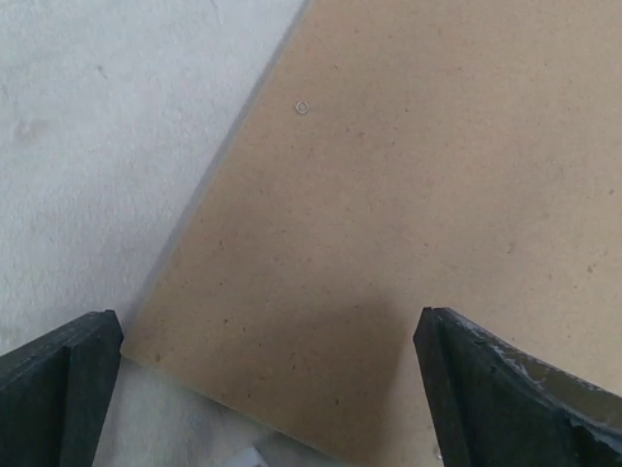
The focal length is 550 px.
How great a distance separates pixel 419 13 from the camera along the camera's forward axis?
0.612 feet

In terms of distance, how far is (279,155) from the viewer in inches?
6.63

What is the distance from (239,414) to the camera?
0.153 metres

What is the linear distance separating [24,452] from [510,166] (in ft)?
0.519

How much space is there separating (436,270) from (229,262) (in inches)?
2.52

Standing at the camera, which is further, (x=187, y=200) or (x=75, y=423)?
(x=187, y=200)

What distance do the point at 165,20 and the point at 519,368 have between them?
142 mm

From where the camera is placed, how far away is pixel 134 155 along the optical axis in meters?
0.161

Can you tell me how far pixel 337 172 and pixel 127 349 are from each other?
0.081m

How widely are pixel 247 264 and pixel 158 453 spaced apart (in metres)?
0.057

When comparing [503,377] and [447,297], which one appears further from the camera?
[447,297]

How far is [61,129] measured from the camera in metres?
0.158

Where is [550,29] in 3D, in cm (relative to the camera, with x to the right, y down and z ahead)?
(8.5, -7.3, 19.5)

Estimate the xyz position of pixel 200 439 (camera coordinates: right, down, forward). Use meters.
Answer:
(-0.031, 0.057, 0.150)

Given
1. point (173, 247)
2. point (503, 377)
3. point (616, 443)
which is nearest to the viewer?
point (616, 443)

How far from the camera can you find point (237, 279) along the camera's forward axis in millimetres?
159

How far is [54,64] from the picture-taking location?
0.527ft

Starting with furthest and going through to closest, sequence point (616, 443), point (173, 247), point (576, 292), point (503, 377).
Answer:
point (576, 292), point (173, 247), point (503, 377), point (616, 443)

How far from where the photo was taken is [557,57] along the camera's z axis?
0.194m

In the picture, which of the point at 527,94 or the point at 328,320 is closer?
the point at 328,320

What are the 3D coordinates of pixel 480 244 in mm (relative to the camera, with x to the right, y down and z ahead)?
(54, 4, 175)

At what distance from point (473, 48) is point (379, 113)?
4.3cm

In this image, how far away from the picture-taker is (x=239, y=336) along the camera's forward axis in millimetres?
156
